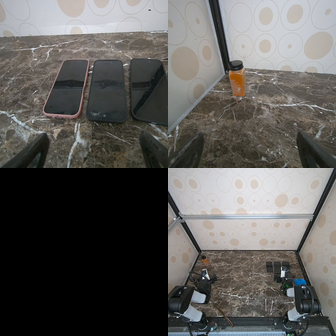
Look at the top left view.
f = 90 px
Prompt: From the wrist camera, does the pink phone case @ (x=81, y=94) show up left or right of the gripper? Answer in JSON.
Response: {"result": "left"}

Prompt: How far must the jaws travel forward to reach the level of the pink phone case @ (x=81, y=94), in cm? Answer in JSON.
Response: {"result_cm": 9.9}

